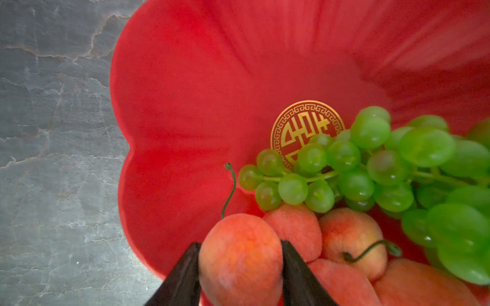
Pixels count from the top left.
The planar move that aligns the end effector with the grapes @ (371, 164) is 77 millimeters to the right and 38 millimeters up.
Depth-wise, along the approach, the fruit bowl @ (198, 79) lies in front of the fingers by 68 millimeters.
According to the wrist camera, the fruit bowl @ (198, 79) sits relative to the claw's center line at 76 millimeters up.
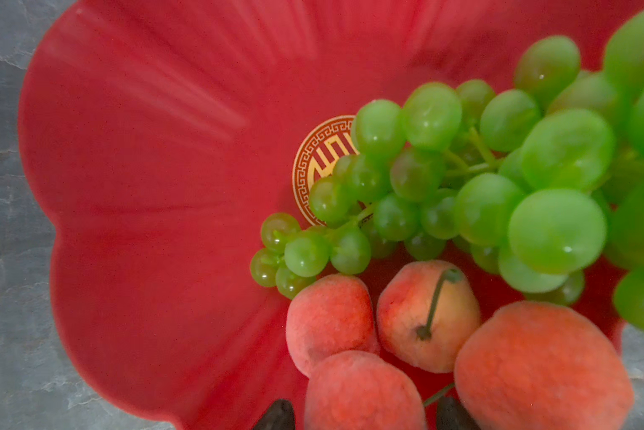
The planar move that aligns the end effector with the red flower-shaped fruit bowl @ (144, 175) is 105 millimeters to the left and 57 millimeters up.
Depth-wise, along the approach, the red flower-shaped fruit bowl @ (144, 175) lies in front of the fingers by 78 millimeters.
